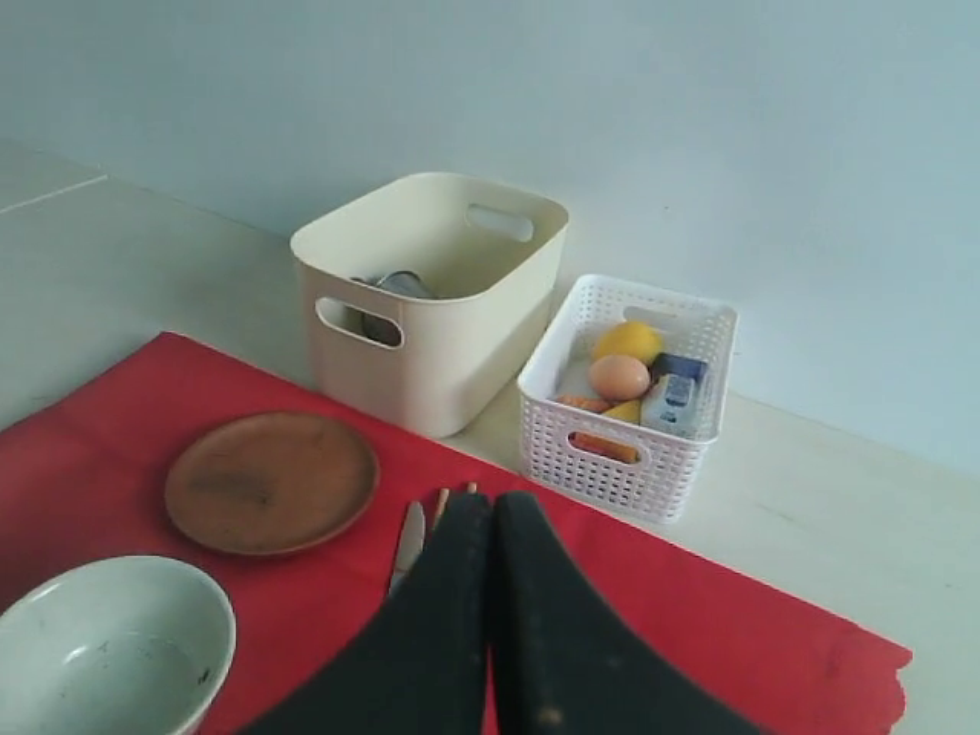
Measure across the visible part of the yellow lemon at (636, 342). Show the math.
Actual size: about 5.5 cm
Endpoints: (601, 338), (662, 345)
Size in pixels = sqrt((662 - 601)^2 + (345 - 338)^2) = 61 px
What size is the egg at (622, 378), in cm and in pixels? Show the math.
Actual size: about 5.3 cm
Endpoints: (588, 378), (650, 378)
Size in pixels = 650 - 588 = 62 px
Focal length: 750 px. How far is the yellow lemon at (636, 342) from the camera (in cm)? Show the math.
Distance from the camera = focal length * actual size / size in pixels = 750 * 5.5 / 61 = 67.6 cm
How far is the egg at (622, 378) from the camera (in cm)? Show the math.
Distance from the camera = focal length * actual size / size in pixels = 750 * 5.3 / 62 = 64.1 cm
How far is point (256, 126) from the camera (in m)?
0.883
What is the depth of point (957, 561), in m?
0.560
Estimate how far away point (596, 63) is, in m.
0.643
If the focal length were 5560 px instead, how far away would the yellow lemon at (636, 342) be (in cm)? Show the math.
Distance from the camera = focal length * actual size / size in pixels = 5560 * 5.5 / 61 = 501.3 cm
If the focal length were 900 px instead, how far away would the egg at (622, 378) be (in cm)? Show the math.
Distance from the camera = focal length * actual size / size in pixels = 900 * 5.3 / 62 = 76.9 cm
